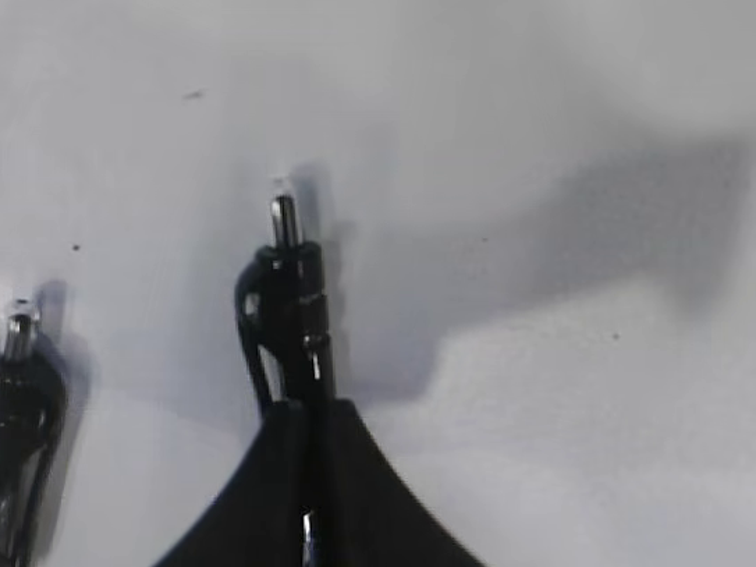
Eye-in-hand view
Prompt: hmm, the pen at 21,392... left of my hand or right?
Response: left

